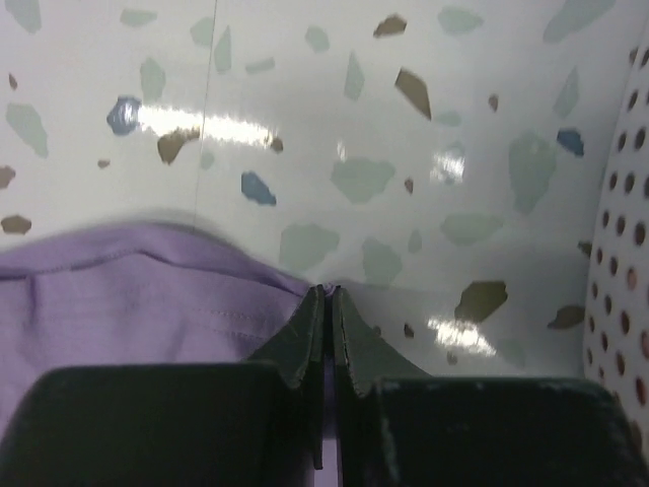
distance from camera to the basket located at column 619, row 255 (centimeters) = 10.6
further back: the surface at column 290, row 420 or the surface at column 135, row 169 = surface at column 135, row 169
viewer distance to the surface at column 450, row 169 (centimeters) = 13.8
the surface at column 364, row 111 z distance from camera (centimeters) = 13.7
